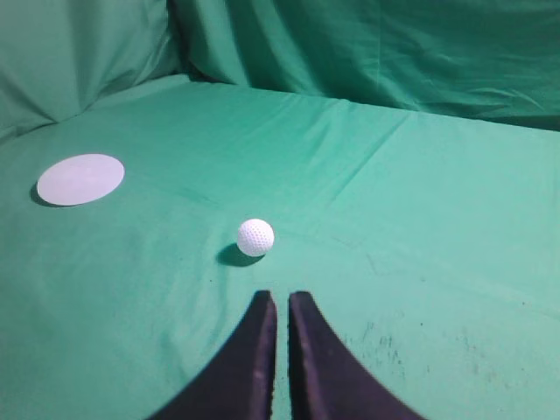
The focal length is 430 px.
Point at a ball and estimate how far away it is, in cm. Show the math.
Location: (255, 235)
Opposite edges: (255, 219), (255, 256)
Size in pixels = 256 - 219 = 37 px
Physical size ≈ 4.0 cm
Distance = focal length × physical size / size in pixels = 430 × 4.0 / 37 = 46.5 cm
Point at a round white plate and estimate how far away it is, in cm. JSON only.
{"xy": [82, 178], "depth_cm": 64.3}
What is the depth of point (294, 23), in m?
0.82
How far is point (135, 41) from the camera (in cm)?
92.5
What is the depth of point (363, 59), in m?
0.77
